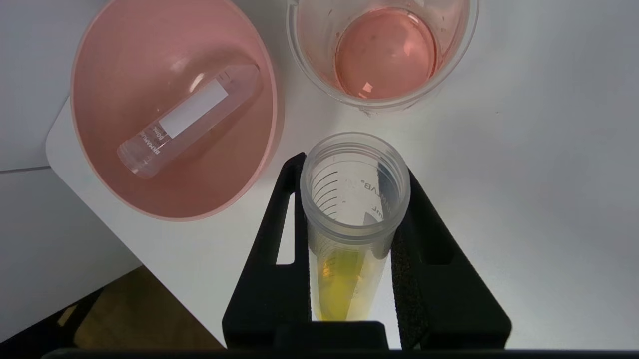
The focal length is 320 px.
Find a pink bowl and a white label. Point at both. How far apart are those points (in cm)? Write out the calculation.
Pink bowl: at (156, 41), depth ≈ 23.5 cm
White label: at (209, 96), depth ≈ 22.6 cm
Difference across the image ≈ 6.1 cm
Depth difference = 23.5 - 22.6 = 0.9 cm
Distance = sqrt(difference across the image^2 + depth difference^2) = sqrt(6.1^2 + 0.9^2) = 6.2 cm
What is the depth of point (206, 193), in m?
0.239
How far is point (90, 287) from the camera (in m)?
0.671
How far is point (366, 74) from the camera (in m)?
0.242
